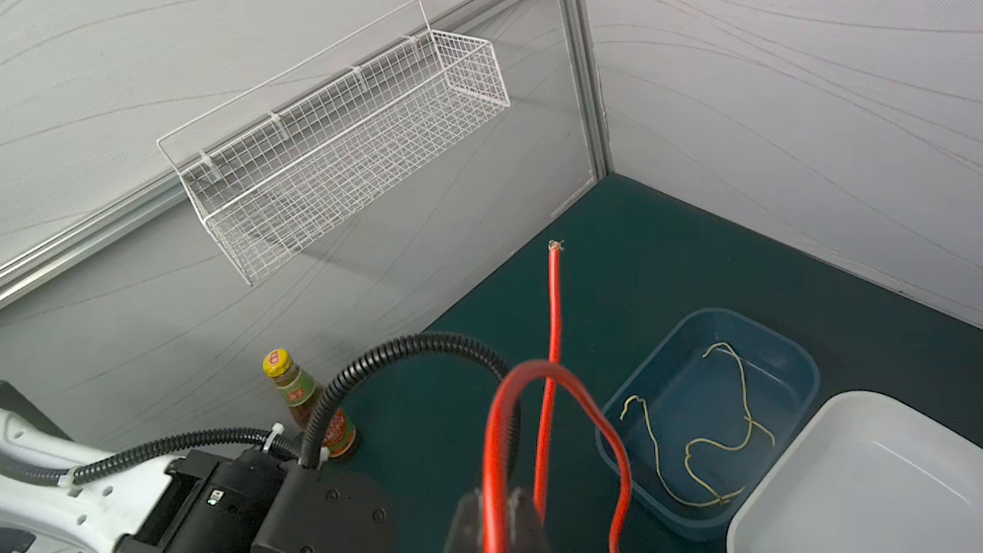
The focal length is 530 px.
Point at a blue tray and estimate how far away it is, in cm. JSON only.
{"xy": [689, 385], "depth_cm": 68.4}
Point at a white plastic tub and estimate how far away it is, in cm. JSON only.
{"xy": [880, 527], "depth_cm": 52.0}
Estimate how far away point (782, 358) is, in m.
0.635
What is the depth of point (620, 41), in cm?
87.2
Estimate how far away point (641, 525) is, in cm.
58.4
